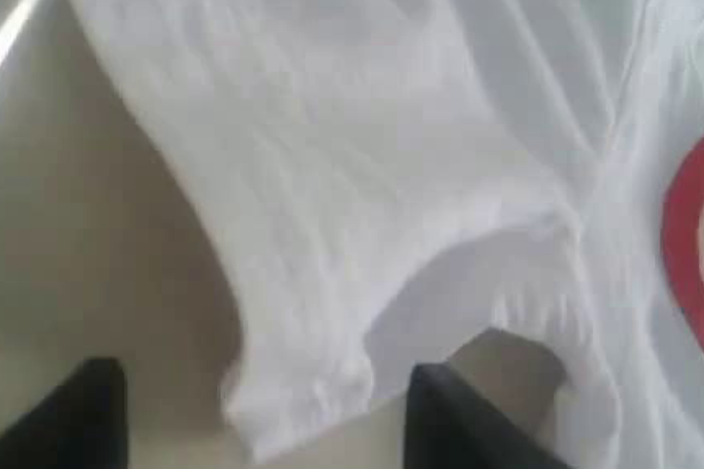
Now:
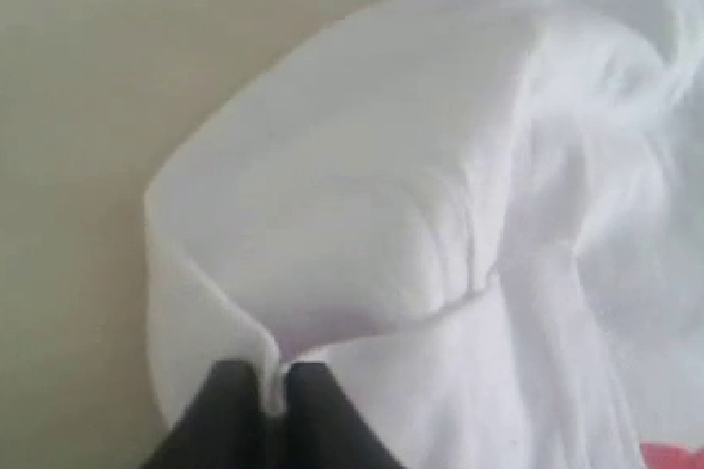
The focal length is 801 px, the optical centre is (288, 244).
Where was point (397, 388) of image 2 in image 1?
out of view
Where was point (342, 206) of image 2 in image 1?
out of view
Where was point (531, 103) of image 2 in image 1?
out of view
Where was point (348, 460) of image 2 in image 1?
on the gripper
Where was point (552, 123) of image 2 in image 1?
out of view
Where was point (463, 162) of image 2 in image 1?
out of view
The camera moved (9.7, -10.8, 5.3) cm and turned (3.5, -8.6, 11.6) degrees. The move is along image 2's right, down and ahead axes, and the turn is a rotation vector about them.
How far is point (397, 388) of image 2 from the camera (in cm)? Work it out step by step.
Match in image 1: out of view, so can't triangulate
Depth ~ 16.2 cm
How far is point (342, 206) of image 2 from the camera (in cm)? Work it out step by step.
Match in image 1: out of view, so can't triangulate
Depth ~ 16.5 cm
